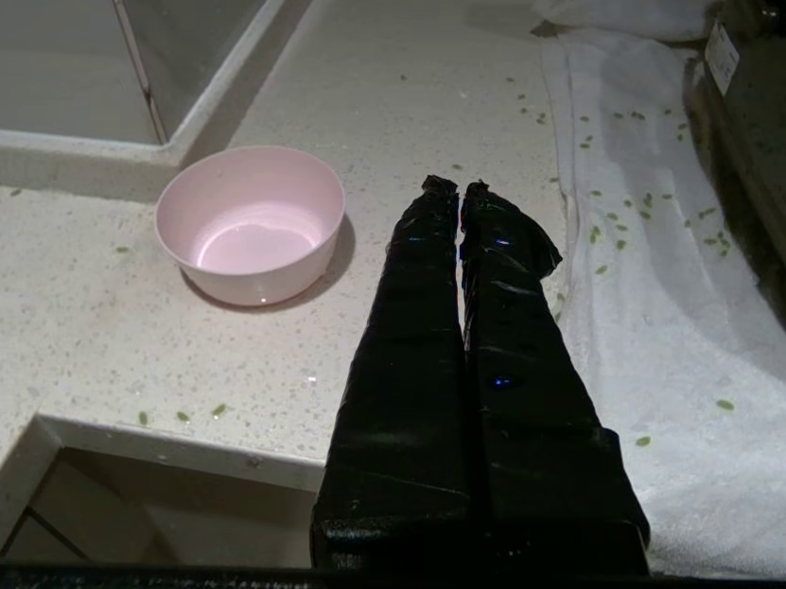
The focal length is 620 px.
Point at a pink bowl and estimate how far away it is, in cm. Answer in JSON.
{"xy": [252, 207], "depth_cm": 44.0}
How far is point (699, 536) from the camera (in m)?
0.298
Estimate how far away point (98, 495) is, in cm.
39.8
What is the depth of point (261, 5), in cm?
58.5
